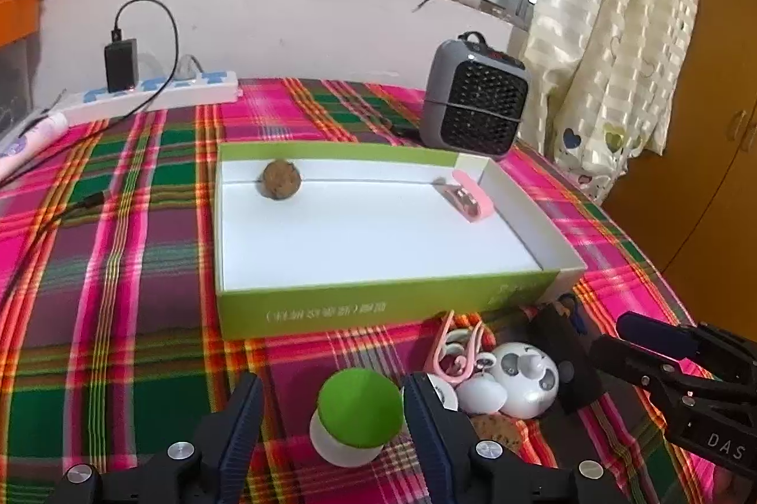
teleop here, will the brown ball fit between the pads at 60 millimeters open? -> Yes
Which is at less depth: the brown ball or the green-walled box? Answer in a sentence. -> Of the brown ball and the green-walled box, the shallower in depth is the green-walled box.
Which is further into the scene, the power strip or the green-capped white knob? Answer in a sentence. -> Measured from the camera, the farther of the power strip and the green-capped white knob is the power strip.
